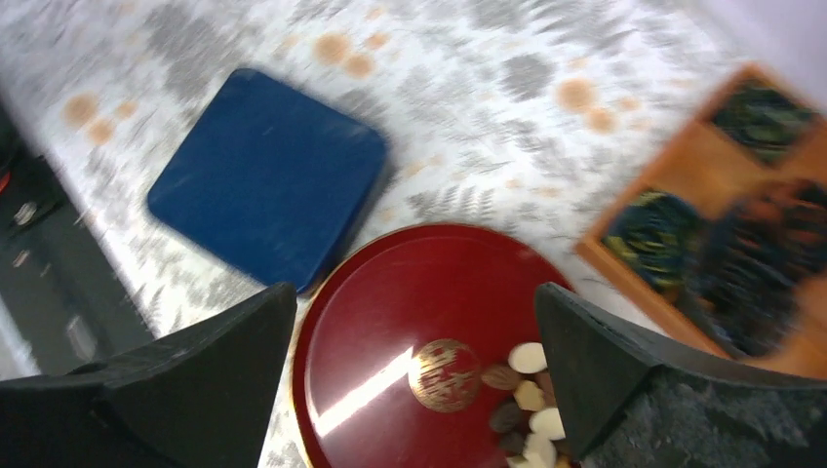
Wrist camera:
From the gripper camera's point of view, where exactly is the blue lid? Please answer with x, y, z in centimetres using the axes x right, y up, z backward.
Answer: (-14.7, 4.6, -39.9)
